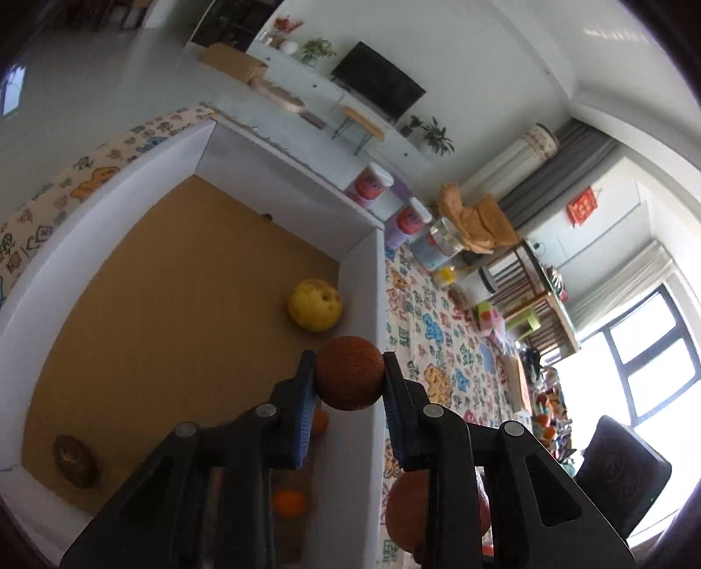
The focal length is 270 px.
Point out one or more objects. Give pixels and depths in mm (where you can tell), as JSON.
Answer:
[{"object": "brown fruit", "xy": [75, 460]}, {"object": "yellow apple", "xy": [316, 305], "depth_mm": 309}, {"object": "small rough brown-red round fruit", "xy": [349, 376], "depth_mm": 104}, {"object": "white box", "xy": [359, 249], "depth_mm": 409}]

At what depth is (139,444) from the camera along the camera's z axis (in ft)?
0.495

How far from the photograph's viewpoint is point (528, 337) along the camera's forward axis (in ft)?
9.442

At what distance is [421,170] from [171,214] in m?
2.819

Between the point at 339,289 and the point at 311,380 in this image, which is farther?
the point at 339,289

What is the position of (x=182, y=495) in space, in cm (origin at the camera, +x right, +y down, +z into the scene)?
(-3.9, 4.9, 4.1)

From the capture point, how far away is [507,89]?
73.80 inches

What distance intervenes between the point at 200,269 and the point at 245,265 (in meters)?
0.062

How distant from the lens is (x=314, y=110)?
2282 millimetres

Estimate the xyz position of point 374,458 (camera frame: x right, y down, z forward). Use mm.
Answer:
(23, 139, 191)

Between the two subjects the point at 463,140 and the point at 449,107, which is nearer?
the point at 449,107

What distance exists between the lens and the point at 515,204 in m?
2.331

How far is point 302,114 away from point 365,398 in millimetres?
2674

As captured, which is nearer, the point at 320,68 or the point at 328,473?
the point at 328,473

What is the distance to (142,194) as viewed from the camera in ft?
0.711

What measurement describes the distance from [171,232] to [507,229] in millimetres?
2639

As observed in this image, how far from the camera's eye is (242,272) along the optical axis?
12.54 inches

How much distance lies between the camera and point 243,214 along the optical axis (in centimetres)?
36.9
